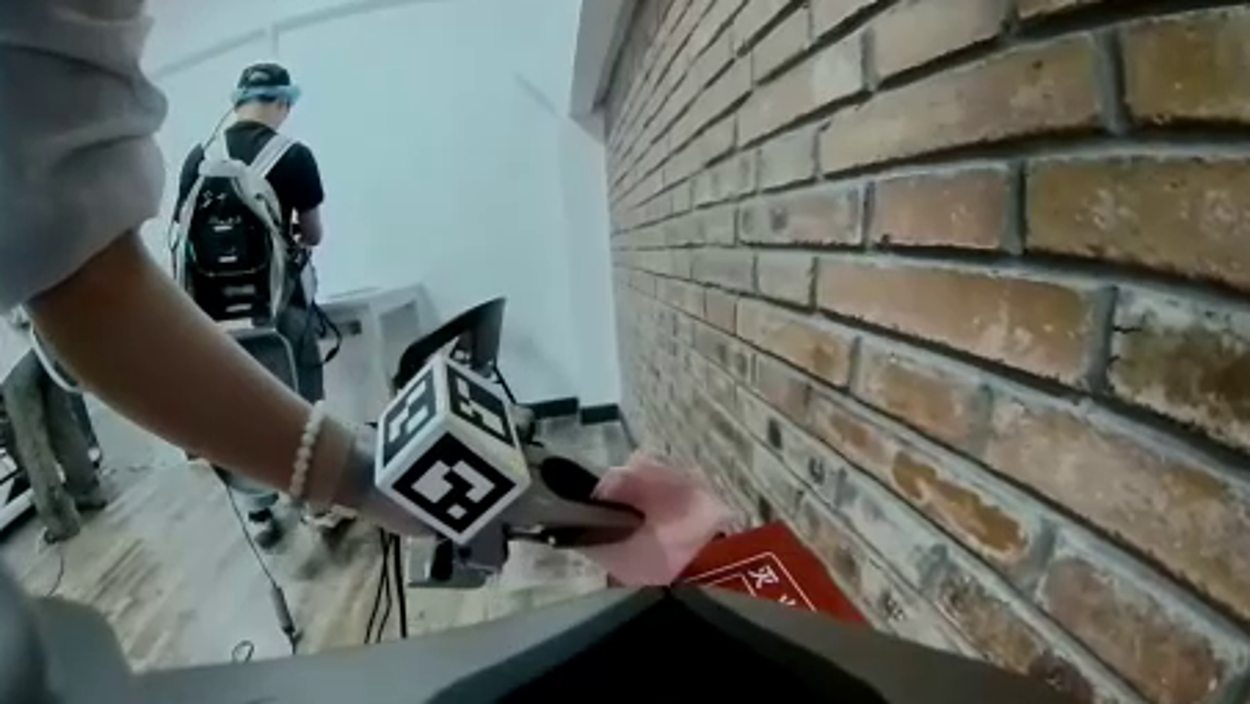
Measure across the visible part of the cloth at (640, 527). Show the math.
Physical size ≈ 10.8 cm
Endpoints: (602, 566), (692, 476)
Apparent size = √((692 - 602)² + (566 - 476)²) = 127 px
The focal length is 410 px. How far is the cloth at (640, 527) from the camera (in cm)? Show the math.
Depth = focal length · physical size / apparent size = 410 · 10.8 / 127 = 34.9 cm
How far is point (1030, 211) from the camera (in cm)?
16.3
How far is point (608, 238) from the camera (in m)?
1.843
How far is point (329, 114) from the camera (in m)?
1.414
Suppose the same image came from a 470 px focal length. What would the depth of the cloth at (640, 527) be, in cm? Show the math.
Depth = focal length · physical size / apparent size = 470 · 10.8 / 127 = 40.0 cm
